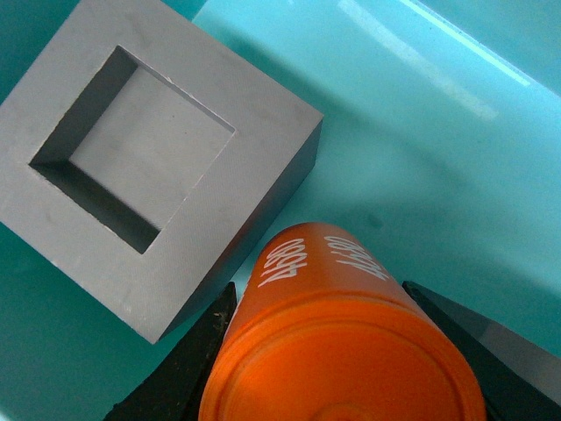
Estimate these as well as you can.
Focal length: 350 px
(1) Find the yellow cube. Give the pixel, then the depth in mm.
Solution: Not in this picture
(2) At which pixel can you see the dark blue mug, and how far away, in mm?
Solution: Not in view
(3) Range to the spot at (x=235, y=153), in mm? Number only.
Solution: 109
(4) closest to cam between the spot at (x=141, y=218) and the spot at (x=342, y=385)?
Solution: spot at (x=342, y=385)
